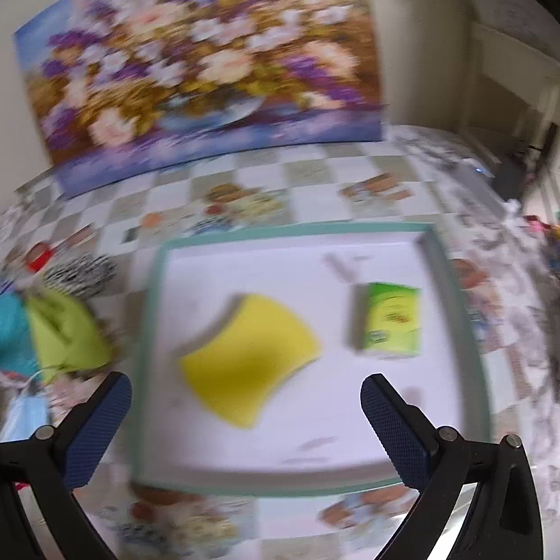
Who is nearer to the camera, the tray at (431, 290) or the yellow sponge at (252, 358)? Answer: The yellow sponge.
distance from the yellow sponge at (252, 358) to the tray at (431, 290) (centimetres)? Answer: 19.2 centimetres.
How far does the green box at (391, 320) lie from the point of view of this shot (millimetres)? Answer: 200 millimetres.
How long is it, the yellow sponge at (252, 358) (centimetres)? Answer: 10.0 centimetres.
